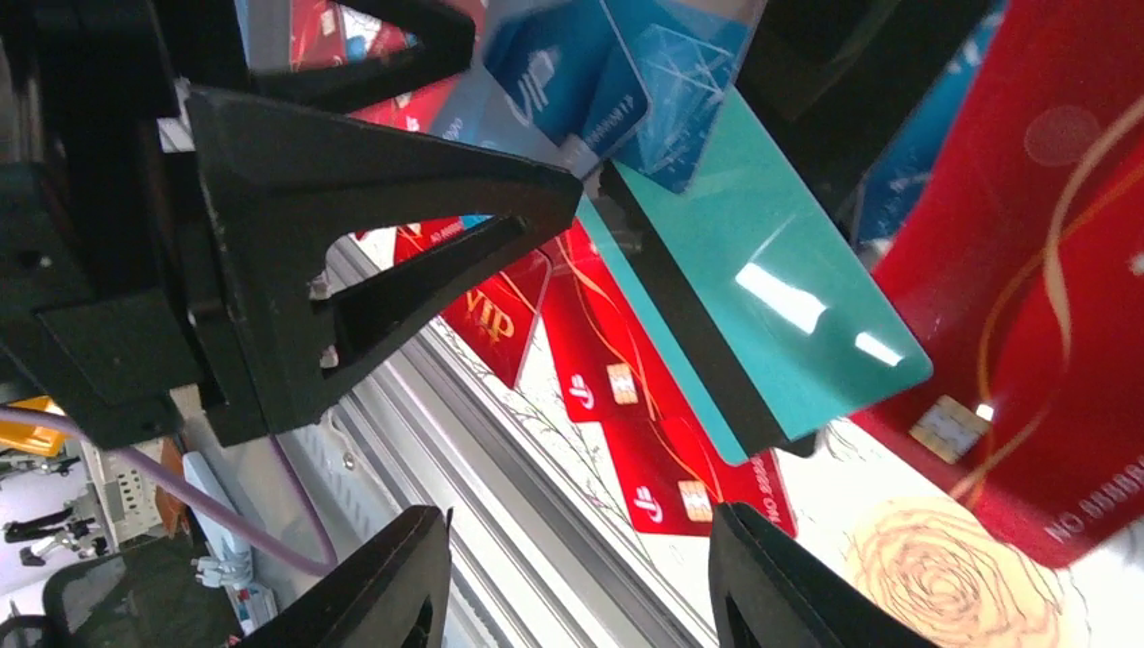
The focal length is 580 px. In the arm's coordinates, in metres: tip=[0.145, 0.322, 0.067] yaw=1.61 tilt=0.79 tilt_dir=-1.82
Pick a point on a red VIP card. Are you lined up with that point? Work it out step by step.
Red VIP card: pixel (1011, 270)
Spot straight below the gripper: (757, 432)
Offset right in the picture ≈ 0.044 m
Offset up in the picture ≈ 0.041 m
Picture right, in the arm's axes = (cos(yaw), sin(yaw)) = (cos(1.61), sin(1.61)) = (-0.039, 0.999)
Picture up, in the arm's axes = (-sin(yaw), cos(yaw)) = (-0.999, -0.039)
Move = offset right × picture right + offset up × picture up = 0.044 × (-0.039, 0.999) + 0.041 × (-0.999, -0.039) = (-0.043, 0.042) m
Goal = tip + move = (0.145, 0.322) + (-0.043, 0.042) = (0.102, 0.364) m
Length of the move = √((-0.043)² + 0.042²) = 0.060 m
Lined up (within 0.02 m)? 0.060 ≥ 0.02, so no
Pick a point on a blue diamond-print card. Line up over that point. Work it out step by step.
Blue diamond-print card: pixel (684, 37)
Spot straight below the gripper: (757, 432)
Offset right in the picture ≈ -0.019 m
Offset up in the picture ≈ 0.086 m
Picture right, in the arm's axes = (cos(yaw), sin(yaw)) = (cos(1.61), sin(1.61)) = (-0.039, 0.999)
Picture up, in the arm's axes = (-sin(yaw), cos(yaw)) = (-0.999, -0.039)
Move = offset right × picture right + offset up × picture up = -0.019 × (-0.039, 0.999) + 0.086 × (-0.999, -0.039) = (-0.085, -0.022) m
Goal = tip + move = (0.145, 0.322) + (-0.085, -0.022) = (0.060, 0.300) m
Length of the move = √((-0.085)² + (-0.022)²) = 0.088 m
Lined up before the move (within 0.02 m)? 0.088 ≥ 0.02, so no
